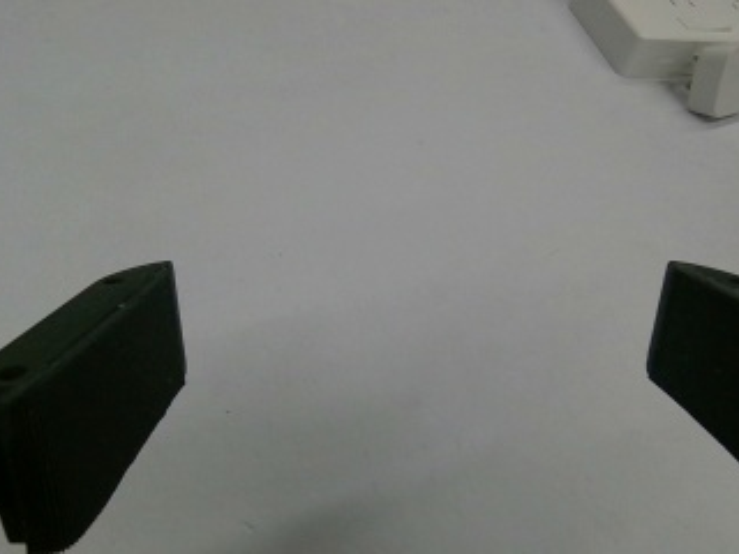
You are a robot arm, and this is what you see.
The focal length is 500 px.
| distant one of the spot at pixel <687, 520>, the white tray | White tray not found |
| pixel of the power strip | <726, 28> |
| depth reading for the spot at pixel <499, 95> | 26.0 centimeters |
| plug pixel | <728, 79> |
